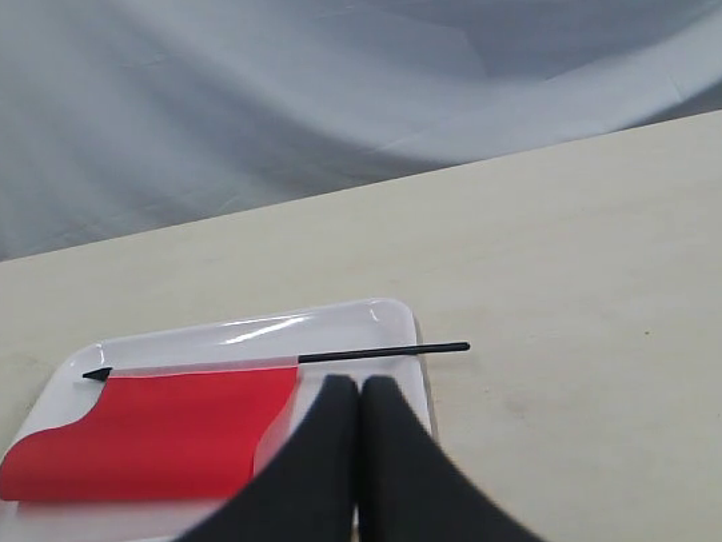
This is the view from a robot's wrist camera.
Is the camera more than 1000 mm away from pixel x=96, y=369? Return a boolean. False
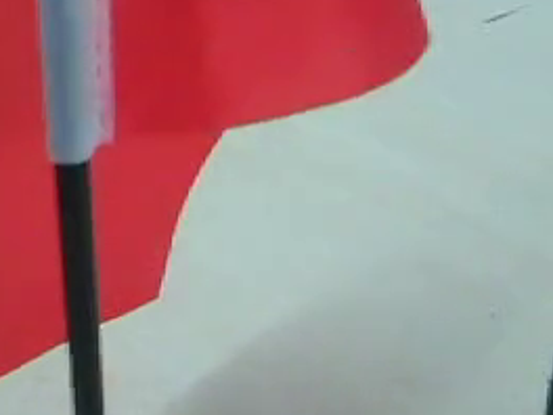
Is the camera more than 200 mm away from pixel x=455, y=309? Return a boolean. True
